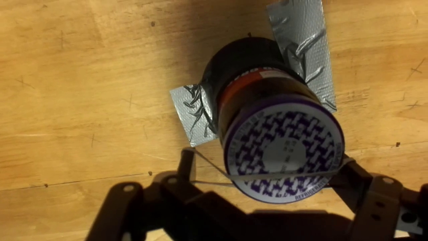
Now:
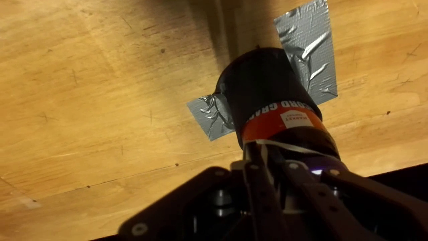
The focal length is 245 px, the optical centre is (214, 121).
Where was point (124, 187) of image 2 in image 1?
[86, 194]
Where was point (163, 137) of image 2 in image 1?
[140, 131]
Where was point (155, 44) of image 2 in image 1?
[146, 15]
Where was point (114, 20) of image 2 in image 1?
out of view
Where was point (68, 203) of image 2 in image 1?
[18, 206]
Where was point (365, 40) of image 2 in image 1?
[362, 44]
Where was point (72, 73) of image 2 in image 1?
[60, 35]
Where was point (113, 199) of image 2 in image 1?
[70, 210]
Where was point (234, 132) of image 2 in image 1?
[218, 139]
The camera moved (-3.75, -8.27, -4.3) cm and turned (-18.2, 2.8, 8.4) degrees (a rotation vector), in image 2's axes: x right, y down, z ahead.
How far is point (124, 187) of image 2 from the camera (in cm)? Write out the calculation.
Match in image 1: (86, 194)
Lens distortion: small
With the camera's turn undone = (86, 194) rotated by (18.2, -2.8, -8.4) degrees = (84, 133)
Disparity in y = 133 - 187 = -54 px
Pixels from centre = 133 - 121 = 12 px
Depth = (focal length × move down - pixels from centre × move ahead) / disparity = (245 × (-8.27) - 12 × (-4.3)) / (-54) = (-2026.15 - (-51.6)) / (-54) = -1974.55 / (-54) = 36.6 cm
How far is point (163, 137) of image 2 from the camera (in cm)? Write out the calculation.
Match in image 1: (140, 131)
Lens distortion: small
With the camera's turn undone = (140, 131) rotated by (18.2, -2.8, -8.4) degrees = (121, 64)
Disparity in y = 64 - 137 = -73 px
Pixels from centre = 64 - 121 = -57 px
Depth = (focal length × move down - pixels from centre × move ahead) / disparity = (245 × (-8.27) - (-57) × (-4.3)) / (-73) = (-2026.15 - 245.1) / (-73) = -2271.25 / (-73) = 31.1 cm
